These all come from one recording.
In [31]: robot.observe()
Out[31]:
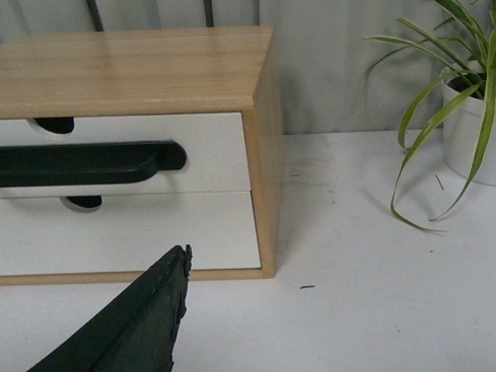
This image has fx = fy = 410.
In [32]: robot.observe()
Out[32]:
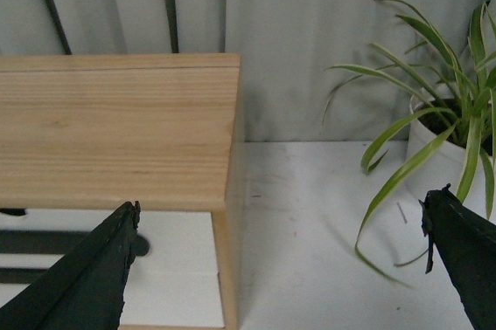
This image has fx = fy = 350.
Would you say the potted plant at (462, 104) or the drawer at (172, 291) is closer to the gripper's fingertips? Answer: The drawer.
